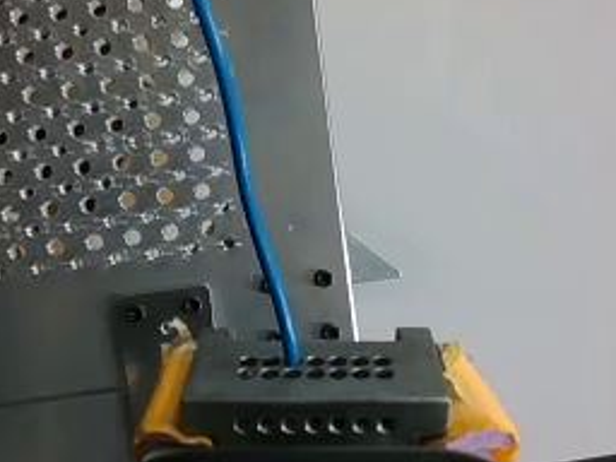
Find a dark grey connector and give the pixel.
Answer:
[318, 366]

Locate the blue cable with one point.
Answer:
(239, 143)

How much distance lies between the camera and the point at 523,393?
1.445ft

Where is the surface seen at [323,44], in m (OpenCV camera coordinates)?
(0.009, -0.104, 0.411)

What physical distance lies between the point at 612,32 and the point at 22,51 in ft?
1.080

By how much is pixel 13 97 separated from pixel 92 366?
14.7 cm

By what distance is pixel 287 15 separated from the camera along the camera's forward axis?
392 mm

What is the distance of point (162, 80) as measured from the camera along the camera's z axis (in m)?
0.386

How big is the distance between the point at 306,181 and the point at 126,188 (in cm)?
9.6

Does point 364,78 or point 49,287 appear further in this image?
point 364,78

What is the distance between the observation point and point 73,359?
384 mm

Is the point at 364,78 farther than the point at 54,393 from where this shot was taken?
Yes

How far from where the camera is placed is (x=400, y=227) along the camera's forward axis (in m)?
0.423

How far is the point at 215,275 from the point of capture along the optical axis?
0.389 meters

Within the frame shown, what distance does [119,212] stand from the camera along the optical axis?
38.5 cm

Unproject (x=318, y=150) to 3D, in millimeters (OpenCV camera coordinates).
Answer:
(6, -43, 394)

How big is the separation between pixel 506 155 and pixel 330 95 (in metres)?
0.110

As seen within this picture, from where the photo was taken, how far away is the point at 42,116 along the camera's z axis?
15.03 inches
